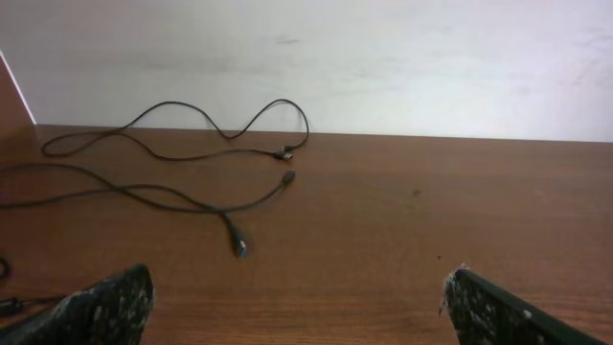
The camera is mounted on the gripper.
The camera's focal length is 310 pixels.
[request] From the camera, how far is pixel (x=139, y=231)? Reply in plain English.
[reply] From the lens, pixel (x=139, y=231) is about 36.1 cm away.
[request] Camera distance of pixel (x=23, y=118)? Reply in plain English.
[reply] Along the camera's viewing axis, pixel (x=23, y=118) is 60.7 cm out.
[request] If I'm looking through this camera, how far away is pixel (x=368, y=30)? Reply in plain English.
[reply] The camera is separated from pixel (x=368, y=30) by 53.4 cm.
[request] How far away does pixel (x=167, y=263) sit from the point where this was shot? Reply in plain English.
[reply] Pixel (x=167, y=263) sits 32.0 cm from the camera.
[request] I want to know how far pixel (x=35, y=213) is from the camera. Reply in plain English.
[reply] In this image, the depth of pixel (x=35, y=213) is roughly 38.2 cm.
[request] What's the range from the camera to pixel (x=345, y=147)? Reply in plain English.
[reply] Pixel (x=345, y=147) sits 57.6 cm from the camera.
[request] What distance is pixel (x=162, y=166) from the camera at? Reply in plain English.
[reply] Looking through the camera, pixel (x=162, y=166) is about 49.5 cm away.
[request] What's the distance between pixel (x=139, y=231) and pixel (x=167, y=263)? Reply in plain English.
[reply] Measured in 3D, the distance from pixel (x=139, y=231) to pixel (x=167, y=263) is 7.0 cm.
